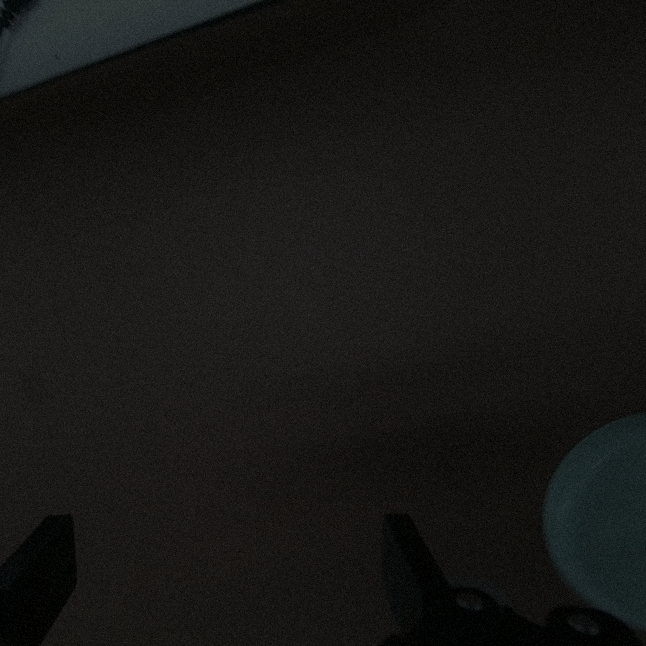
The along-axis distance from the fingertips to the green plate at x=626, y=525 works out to 0.24 m.
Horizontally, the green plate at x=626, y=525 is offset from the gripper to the right.
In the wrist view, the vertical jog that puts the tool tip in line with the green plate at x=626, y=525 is 0.12 m down.
